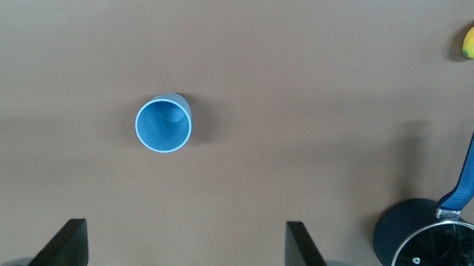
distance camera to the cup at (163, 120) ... 57.3 cm.
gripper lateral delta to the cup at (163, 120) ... Left 6.6 cm.
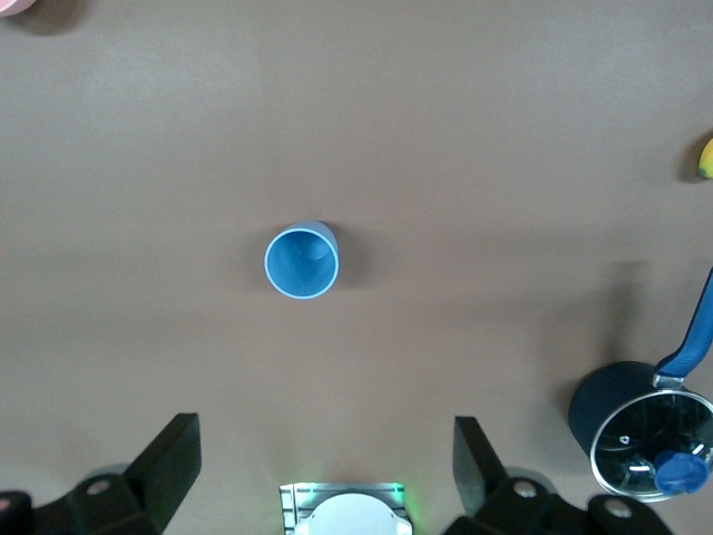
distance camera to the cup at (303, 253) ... 56.2 cm.
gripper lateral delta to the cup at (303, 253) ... Left 5.8 cm.
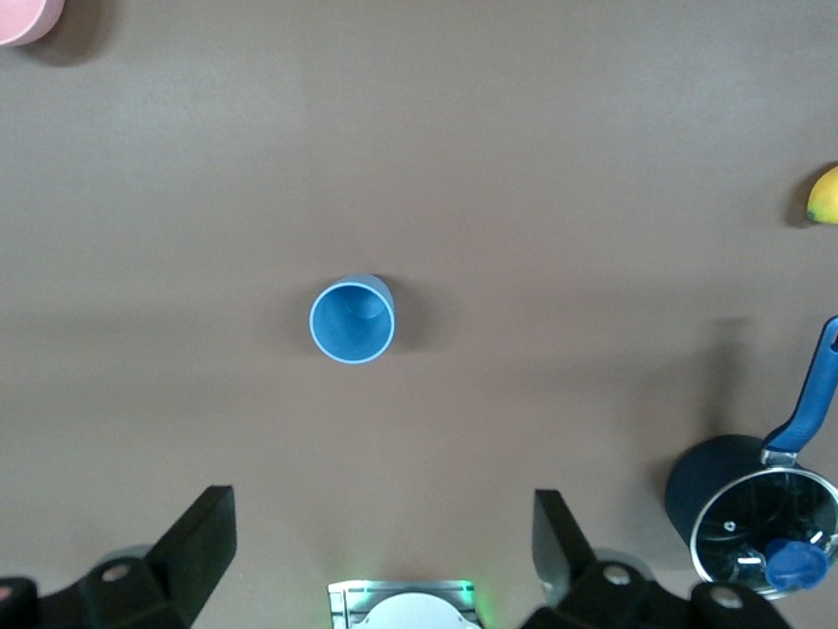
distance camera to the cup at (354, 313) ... 57.3 cm.
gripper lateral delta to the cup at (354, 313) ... Left 6.2 cm.
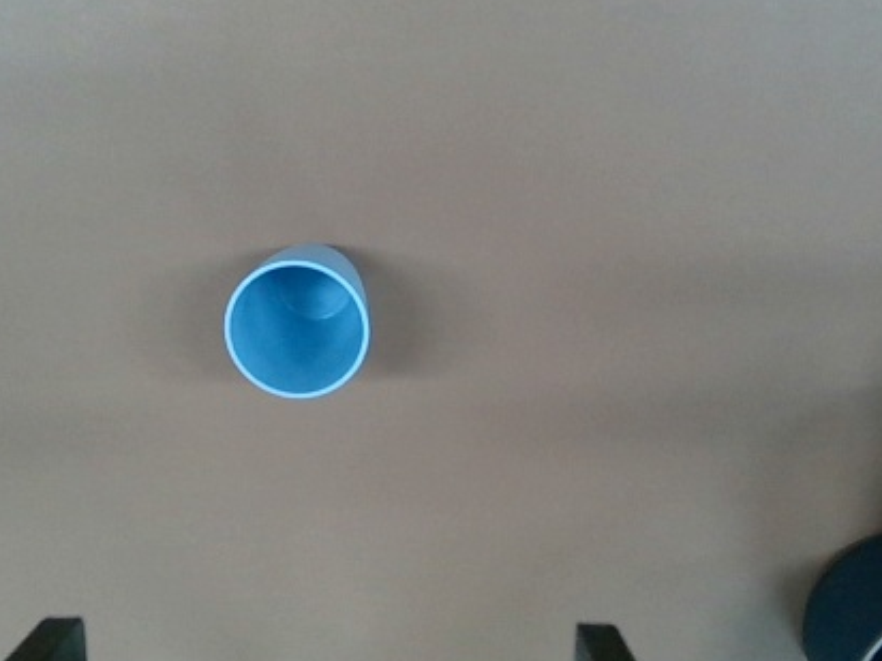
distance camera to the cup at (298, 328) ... 54.3 cm.
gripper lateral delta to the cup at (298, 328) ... Left 4.7 cm.
